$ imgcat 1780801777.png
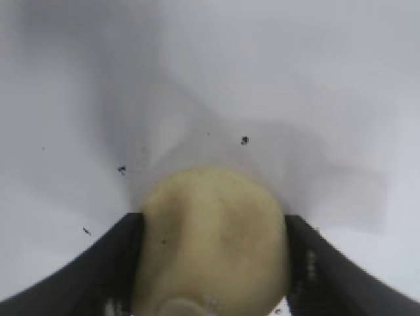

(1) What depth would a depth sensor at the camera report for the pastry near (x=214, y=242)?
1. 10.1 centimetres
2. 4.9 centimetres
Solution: 1
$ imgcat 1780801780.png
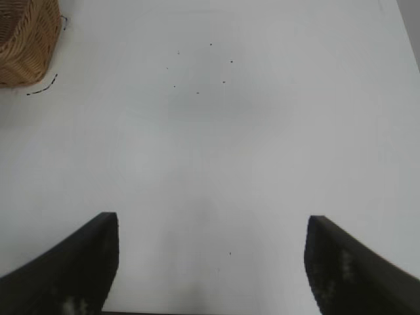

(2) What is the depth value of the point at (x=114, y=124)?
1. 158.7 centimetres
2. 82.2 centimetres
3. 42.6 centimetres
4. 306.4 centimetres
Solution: 3
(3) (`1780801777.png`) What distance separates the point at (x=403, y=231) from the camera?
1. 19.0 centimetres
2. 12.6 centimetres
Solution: 2
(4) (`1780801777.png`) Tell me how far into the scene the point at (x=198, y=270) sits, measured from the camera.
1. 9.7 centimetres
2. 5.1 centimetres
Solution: 1
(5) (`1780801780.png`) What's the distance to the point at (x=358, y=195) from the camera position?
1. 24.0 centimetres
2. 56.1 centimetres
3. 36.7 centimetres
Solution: 3
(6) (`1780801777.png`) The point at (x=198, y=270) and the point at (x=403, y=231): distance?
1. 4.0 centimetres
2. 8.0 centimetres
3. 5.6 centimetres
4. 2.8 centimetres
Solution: 2
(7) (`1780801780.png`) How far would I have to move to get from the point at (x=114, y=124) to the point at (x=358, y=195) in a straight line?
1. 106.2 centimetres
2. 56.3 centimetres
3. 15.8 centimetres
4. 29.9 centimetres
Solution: 4
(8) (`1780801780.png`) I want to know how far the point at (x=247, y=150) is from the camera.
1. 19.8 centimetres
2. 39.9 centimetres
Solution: 2
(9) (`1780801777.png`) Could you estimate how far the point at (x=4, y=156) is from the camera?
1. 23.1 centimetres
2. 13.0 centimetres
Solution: 2
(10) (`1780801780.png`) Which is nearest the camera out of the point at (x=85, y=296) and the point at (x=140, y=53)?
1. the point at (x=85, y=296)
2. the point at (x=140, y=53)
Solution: 1
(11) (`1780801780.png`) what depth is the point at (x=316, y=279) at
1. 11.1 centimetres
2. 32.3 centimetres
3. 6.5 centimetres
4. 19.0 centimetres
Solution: 1
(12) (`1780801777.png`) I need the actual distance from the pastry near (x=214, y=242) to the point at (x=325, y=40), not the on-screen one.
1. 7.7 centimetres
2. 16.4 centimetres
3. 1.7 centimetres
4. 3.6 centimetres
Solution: 1
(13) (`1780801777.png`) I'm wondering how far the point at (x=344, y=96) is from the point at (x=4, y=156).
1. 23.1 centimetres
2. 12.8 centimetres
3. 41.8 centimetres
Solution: 2
